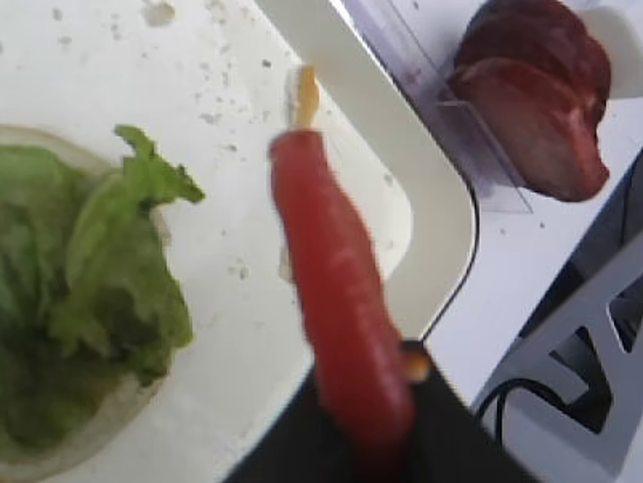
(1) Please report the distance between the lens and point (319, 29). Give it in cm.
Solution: 23.6
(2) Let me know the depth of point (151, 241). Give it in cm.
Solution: 20.6
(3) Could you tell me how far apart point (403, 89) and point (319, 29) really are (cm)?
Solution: 3.2
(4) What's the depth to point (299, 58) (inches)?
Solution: 9.8
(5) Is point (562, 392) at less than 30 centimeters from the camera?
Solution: no
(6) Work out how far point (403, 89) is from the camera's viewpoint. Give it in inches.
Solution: 9.6
